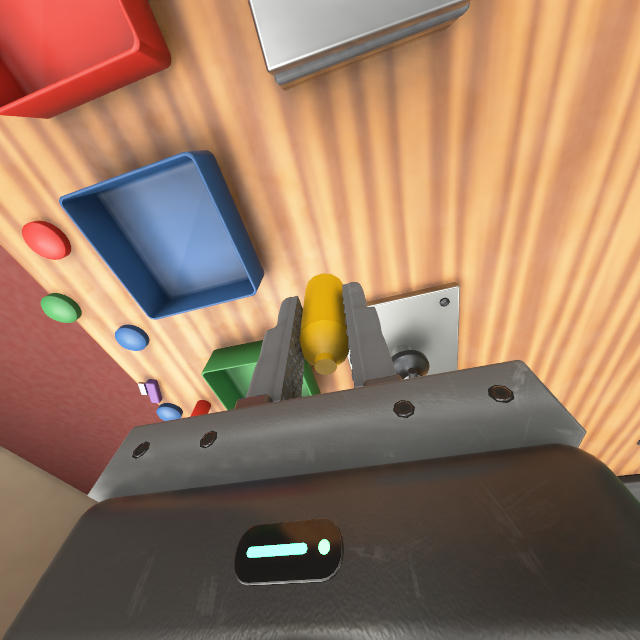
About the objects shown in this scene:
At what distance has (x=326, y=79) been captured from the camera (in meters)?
0.22

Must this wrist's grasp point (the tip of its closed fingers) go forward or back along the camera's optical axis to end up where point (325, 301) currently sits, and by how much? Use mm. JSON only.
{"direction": "back", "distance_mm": 18}

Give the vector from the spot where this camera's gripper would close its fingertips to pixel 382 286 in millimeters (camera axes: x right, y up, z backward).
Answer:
(78, 34, -182)

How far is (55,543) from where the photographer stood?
222.6cm

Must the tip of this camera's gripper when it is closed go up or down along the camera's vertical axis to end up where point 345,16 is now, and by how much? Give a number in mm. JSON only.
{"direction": "up", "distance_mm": 187}

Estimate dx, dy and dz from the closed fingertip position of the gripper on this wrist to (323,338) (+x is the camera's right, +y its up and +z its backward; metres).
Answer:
(-0.001, -0.018, 0.038)

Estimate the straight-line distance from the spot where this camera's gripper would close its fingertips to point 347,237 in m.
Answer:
0.17

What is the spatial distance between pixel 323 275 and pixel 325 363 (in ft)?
0.22

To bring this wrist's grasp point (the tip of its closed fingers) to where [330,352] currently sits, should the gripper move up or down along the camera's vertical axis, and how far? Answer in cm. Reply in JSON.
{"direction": "down", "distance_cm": 2.4}

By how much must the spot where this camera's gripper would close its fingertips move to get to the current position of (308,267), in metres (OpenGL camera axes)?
(-0.017, 0.056, -0.168)

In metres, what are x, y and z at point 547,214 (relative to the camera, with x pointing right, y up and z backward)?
(0.249, 0.115, -0.284)

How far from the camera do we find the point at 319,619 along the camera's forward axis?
3.7cm

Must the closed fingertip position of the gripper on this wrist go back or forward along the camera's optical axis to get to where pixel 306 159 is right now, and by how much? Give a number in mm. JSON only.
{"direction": "forward", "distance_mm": 103}

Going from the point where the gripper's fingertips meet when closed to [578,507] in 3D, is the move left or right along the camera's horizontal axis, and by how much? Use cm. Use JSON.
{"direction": "right", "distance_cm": 3.6}

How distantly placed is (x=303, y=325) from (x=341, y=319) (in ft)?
0.06

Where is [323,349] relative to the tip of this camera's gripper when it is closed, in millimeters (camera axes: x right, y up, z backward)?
(-1, -23, 39)

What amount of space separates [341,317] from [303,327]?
19 millimetres

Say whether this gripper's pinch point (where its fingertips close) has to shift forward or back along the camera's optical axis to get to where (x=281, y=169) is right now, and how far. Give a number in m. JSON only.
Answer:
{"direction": "forward", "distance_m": 0.108}

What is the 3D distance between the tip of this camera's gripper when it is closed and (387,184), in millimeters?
187

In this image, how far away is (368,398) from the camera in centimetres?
6.5
